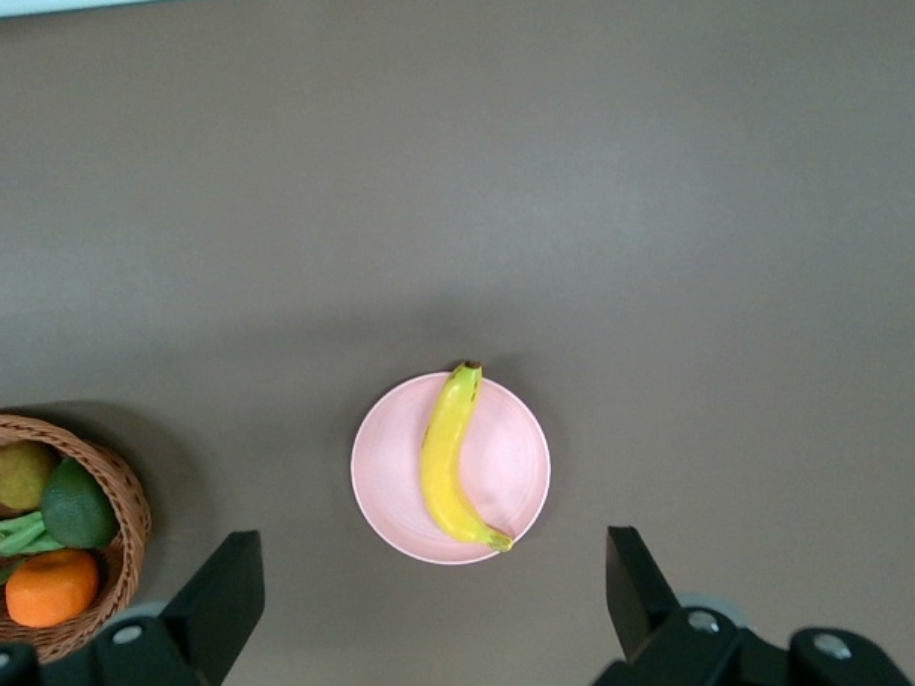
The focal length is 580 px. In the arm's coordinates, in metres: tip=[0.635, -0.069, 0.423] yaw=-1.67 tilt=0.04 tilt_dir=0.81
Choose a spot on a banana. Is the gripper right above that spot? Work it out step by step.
Banana: pixel (450, 509)
Going straight down, the gripper lands at: (472, 348)
Offset right in the picture ≈ -0.023 m
Offset up in the picture ≈ -0.152 m
Picture right, in the arm's axes = (cos(yaw), sin(yaw)) = (cos(-1.67), sin(-1.67)) = (-0.099, -0.995)
Picture up, in the arm's axes = (-sin(yaw), cos(yaw)) = (0.995, -0.099)
Move = offset right × picture right + offset up × picture up = -0.023 × (-0.099, -0.995) + (-0.152) × (0.995, -0.099) = (-0.149, 0.038) m
Goal = tip + move = (0.635, -0.069) + (-0.149, 0.038) = (0.486, -0.031) m
Distance to move = √((-0.149)² + 0.038²) = 0.154 m
Lined up (within 0.02 m)? 0.154 ≥ 0.02, so no
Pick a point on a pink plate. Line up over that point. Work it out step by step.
Pink plate: pixel (504, 468)
Going straight down, the gripper lands at: (472, 348)
Offset right in the picture ≈ 0.031 m
Offset up in the picture ≈ -0.123 m
Picture right, in the arm's axes = (cos(yaw), sin(yaw)) = (cos(-1.67), sin(-1.67)) = (-0.099, -0.995)
Picture up, in the arm's axes = (-sin(yaw), cos(yaw)) = (0.995, -0.099)
Move = offset right × picture right + offset up × picture up = 0.031 × (-0.099, -0.995) + (-0.123) × (0.995, -0.099) = (-0.125, -0.019) m
Goal = tip + move = (0.635, -0.069) + (-0.125, -0.019) = (0.510, -0.088) m
Distance to move = √((-0.125)² + (-0.019)²) = 0.126 m
Lined up before the move (within 0.02 m)? 0.126 ≥ 0.02, so no
